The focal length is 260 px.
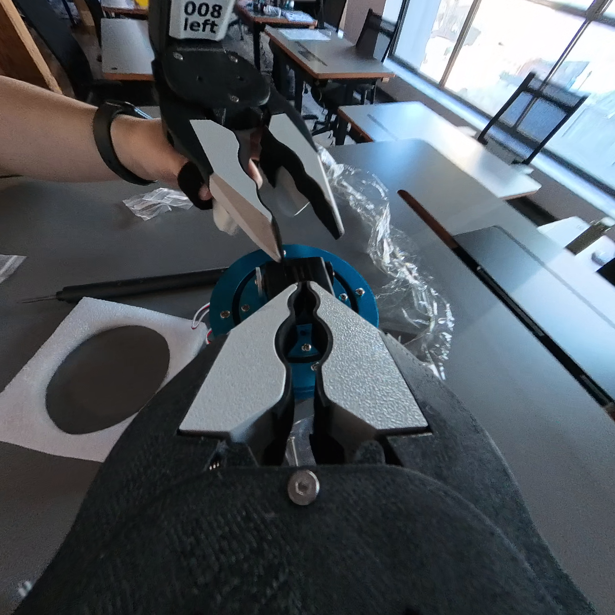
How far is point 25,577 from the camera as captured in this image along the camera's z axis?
149mm

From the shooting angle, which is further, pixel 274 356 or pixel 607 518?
pixel 607 518

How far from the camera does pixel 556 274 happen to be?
0.351 meters

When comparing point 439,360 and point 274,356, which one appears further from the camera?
point 439,360

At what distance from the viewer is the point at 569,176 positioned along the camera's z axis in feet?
8.045

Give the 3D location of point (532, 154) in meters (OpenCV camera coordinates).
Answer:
(1.574, -1.066, 1.803)

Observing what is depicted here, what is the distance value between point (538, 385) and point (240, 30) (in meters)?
6.571

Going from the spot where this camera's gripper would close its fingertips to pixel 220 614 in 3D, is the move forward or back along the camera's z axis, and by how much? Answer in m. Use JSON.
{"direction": "back", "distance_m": 0.116}

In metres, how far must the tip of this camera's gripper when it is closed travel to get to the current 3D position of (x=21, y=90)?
0.343

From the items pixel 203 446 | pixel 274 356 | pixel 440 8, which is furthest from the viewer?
pixel 440 8

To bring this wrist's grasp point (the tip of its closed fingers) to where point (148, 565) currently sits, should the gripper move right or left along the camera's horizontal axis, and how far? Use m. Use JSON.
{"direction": "left", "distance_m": 0.024}

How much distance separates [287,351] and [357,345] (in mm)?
33

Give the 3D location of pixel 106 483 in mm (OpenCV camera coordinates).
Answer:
(-43, 37, 54)

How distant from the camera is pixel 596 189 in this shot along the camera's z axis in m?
2.365

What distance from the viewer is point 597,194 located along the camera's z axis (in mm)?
2312

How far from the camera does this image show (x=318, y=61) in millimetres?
2124

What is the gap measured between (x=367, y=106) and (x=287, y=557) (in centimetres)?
248.9

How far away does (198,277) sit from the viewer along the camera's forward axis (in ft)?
0.874

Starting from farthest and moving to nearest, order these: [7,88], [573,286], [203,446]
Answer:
1. [573,286]
2. [7,88]
3. [203,446]

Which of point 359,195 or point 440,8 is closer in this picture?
point 359,195

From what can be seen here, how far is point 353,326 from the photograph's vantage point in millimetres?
100

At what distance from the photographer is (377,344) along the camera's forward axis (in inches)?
3.59

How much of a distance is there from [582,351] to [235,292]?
373 mm

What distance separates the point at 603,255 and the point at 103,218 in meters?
1.926

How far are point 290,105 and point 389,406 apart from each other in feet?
0.753

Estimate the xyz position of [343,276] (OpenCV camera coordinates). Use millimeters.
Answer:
(29, -25, 205)

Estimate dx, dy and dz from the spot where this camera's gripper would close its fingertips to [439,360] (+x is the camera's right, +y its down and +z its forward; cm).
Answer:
(13.3, 6.7, 10.5)
